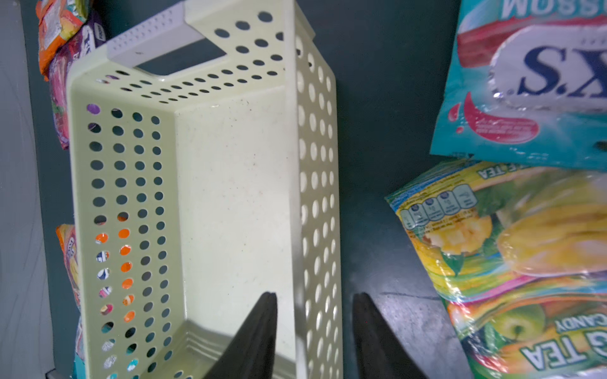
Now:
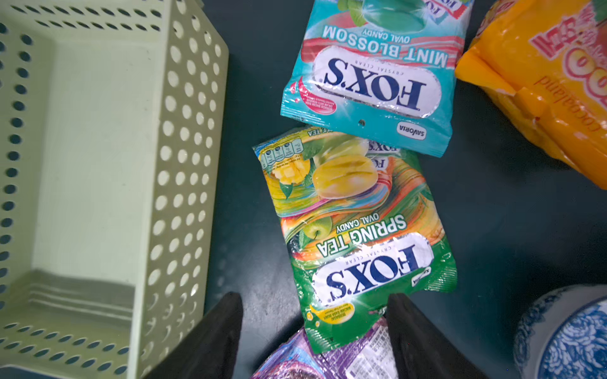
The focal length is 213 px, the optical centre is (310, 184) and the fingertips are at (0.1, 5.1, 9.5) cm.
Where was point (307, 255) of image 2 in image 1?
[504, 363]
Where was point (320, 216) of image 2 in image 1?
[520, 302]
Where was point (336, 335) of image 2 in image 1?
out of view
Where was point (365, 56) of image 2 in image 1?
[601, 24]
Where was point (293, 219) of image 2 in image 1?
[471, 307]
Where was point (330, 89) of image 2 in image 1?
[530, 102]
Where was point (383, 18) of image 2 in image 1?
out of view
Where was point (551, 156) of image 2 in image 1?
out of view
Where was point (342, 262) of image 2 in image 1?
out of view
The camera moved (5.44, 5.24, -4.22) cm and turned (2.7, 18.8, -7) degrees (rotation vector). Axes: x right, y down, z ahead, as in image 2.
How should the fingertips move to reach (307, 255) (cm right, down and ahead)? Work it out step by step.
Same point in image 1: (504, 363)
Lens distortion: small
Without the rotation = (504, 363) rotated by (-2.7, -18.8, 7) degrees = (389, 360)
Parallax in y = 360 − 255 = 105 px
Pixels from centre = 360 − 184 = 176 px
Depth = (focal length × move down − pixels from centre × move ahead) ÷ parallax = (213 × 5.24 − 176 × (-4.22)) ÷ 105 = (1116.12 − (-742.72)) ÷ 105 = 1858.84 ÷ 105 = 17.7 cm
Right of the camera ≈ -0.3 cm
Down from the camera ≈ 5.5 cm
From the fingertips = (right, down, depth) − fingertips = (-0.3, 5.5, 17.7) − (0.1, 5.1, 9.5) = (-0.4, 0.4, 8.2) cm
Between the fingers? no
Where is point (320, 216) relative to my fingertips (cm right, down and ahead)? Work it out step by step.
Same point in image 1: (520, 302)
Lens distortion: small
Without the rotation = (520, 302) rotated by (-2.7, -18.8, 7) degrees = (404, 306)
Parallax in y = 306 − 216 = 90 px
Pixels from centre = 306 − 184 = 122 px
Depth = (focal length × move down − pixels from centre × move ahead) ÷ parallax = (213 × 5.24 − 122 × (-4.22)) ÷ 90 = (1116.12 − (-514.84)) ÷ 90 = 1630.96 ÷ 90 = 18.1 cm
Right of the camera ≈ 0.9 cm
Down from the camera ≈ 2.5 cm
From the fingertips = (right, down, depth) − fingertips = (0.9, 2.5, 18.1) − (0.1, 5.1, 9.5) = (0.8, -2.6, 8.6) cm
Between the fingers? no
